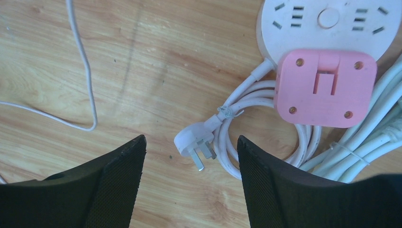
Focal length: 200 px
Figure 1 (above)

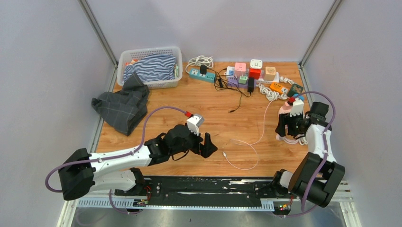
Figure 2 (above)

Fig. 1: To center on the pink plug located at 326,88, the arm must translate right.
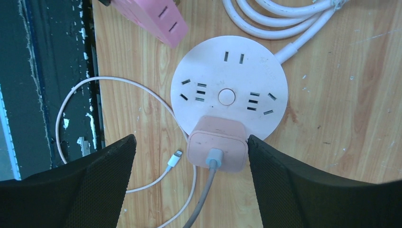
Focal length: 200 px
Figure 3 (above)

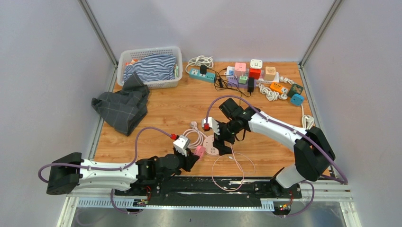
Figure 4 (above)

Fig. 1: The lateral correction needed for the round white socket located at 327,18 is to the right.
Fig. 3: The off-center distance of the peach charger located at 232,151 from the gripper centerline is 3 centimeters to the right.
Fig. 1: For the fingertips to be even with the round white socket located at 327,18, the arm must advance 7 centimeters.
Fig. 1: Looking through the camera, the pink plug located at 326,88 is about 15 centimeters away.
